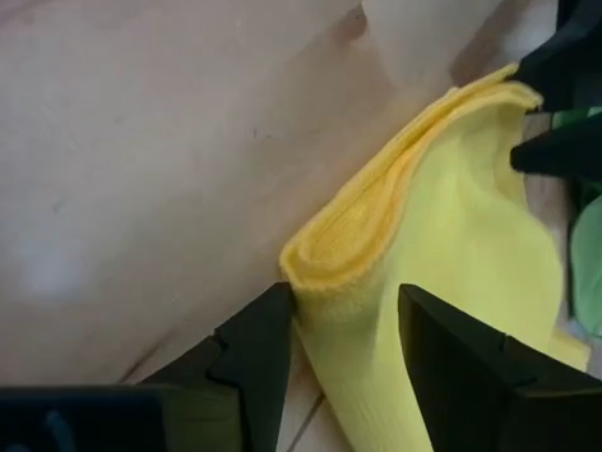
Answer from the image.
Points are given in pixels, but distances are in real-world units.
Distance (pixel x=425, y=388, pixel x=168, y=195)	6.8 centimetres.
depth to pixel x=425, y=388	8.6 centimetres.
farther from lens, pixel x=569, y=78 or pixel x=297, y=286	Pixel x=569, y=78.
estimated depth of pixel x=389, y=193	12.5 centimetres.
pixel x=370, y=239 observed depth	11.5 centimetres.
depth reading for pixel x=168, y=195	8.9 centimetres.
